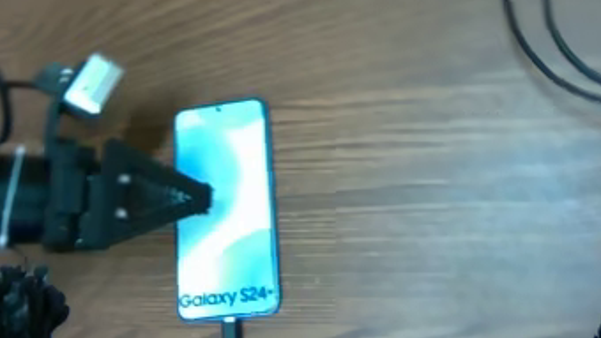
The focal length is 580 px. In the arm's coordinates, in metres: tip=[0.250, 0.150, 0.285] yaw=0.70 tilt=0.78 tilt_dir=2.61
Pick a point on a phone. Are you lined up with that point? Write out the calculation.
Phone: at (223, 149)
Spot straight below the gripper: (477, 277)
Gap right in the picture ≈ -0.185 m
Gap up in the picture ≈ 0.093 m
Picture right, in the arm's axes = (cos(yaw), sin(yaw)) = (cos(0.70), sin(0.70)) = (0.765, 0.644)
Picture up, in the arm's axes = (-sin(yaw), cos(yaw)) = (-0.644, 0.765)
Move = gap right × picture right + gap up × picture up = -0.185 × (0.765, 0.644) + 0.093 × (-0.644, 0.765) = (-0.201, -0.048) m
Target = tip + move = (0.250, 0.150) + (-0.201, -0.048) = (0.049, 0.102) m
Length of the move = √((-0.201)² + (-0.048)²) = 0.207 m
Lined up (within 0.02 m)? 0.207 ≥ 0.02, so no
